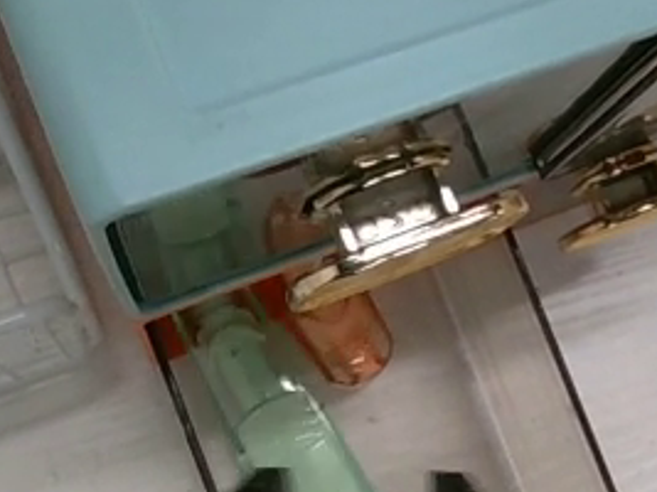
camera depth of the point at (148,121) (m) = 0.11
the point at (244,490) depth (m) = 0.13
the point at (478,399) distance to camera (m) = 0.26
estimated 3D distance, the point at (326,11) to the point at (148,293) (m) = 0.06
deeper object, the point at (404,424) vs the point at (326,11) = point at (404,424)
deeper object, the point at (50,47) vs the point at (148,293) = point at (148,293)
